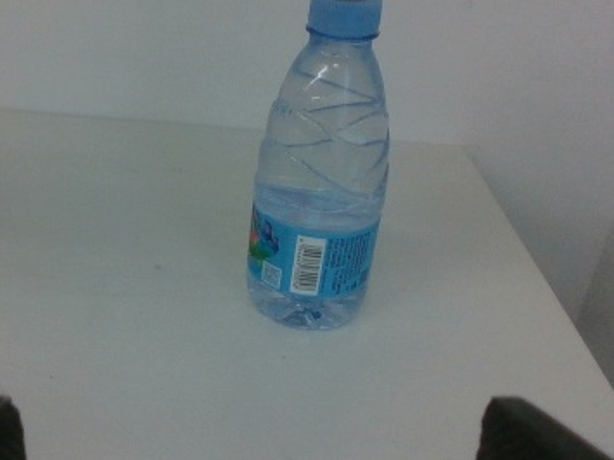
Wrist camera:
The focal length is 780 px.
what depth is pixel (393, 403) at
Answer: Roughly 37.8 cm.
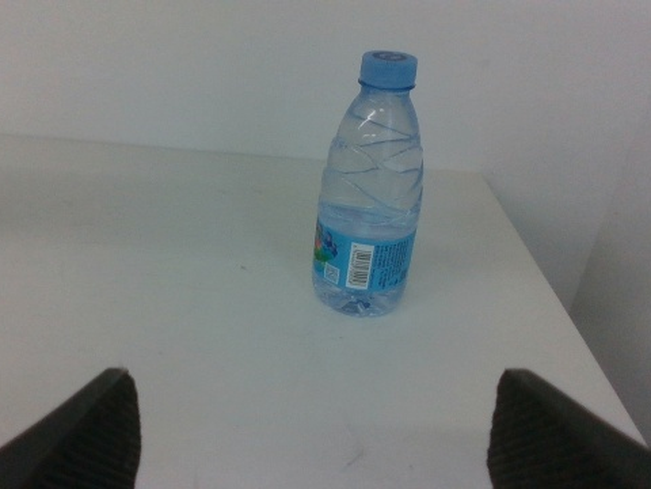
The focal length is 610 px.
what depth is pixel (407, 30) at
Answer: Roughly 58.6 cm.
